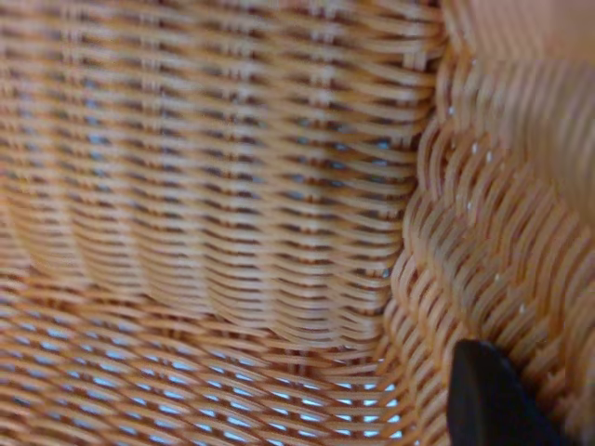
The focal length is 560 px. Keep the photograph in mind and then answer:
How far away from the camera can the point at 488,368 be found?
0.11 m

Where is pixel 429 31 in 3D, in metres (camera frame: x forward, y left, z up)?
(0.151, -0.036, 0.052)

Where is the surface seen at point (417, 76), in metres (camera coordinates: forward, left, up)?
(0.157, -0.035, 0.042)

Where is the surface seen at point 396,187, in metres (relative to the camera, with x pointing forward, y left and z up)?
(0.178, -0.033, 0.013)

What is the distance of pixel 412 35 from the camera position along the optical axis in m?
0.15

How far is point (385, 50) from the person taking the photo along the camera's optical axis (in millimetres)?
156

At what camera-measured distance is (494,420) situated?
9.3 centimetres

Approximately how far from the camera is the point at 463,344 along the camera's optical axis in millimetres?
124

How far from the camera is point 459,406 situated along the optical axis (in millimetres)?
113

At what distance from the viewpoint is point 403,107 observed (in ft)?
0.54

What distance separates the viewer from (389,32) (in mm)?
153

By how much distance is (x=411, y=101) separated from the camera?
0.16m
